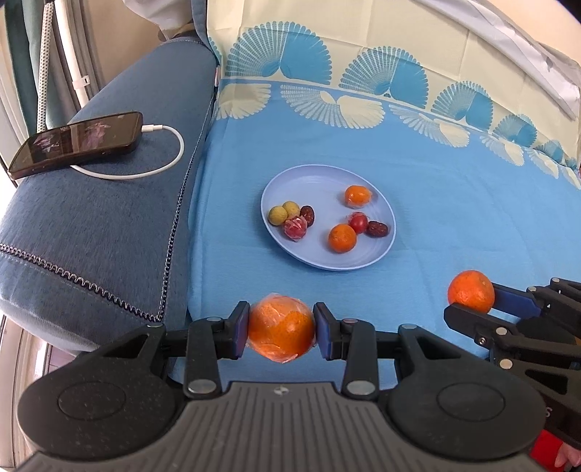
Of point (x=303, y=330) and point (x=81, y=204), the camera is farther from point (x=81, y=204).
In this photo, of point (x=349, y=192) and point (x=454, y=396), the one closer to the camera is point (x=454, y=396).
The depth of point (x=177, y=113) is 337 millimetres.
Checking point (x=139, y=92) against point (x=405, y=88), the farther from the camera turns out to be point (x=405, y=88).
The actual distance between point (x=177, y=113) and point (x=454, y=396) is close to 415 millimetres.
